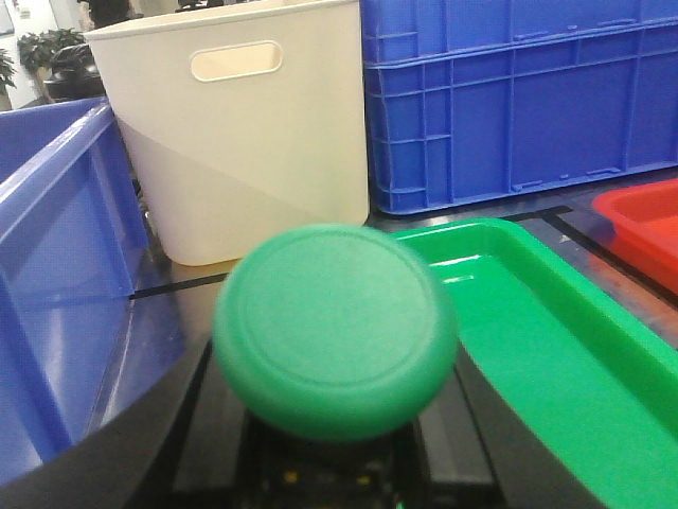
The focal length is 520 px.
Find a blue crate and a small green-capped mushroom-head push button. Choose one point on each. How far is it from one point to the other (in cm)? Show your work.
Blue crate: at (479, 126), depth ≈ 54.6 cm
Small green-capped mushroom-head push button: at (335, 326), depth ≈ 7.6 cm
Difference in the image plane ≈ 19.9 cm
Depth difference = 54.6 - 7.6 = 47.0 cm
Distance = √(difference in the image plane² + depth difference²) = √(19.9² + 47.0²) = 51.0 cm
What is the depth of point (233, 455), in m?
0.077
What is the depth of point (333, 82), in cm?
47.2
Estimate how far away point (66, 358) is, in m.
0.329
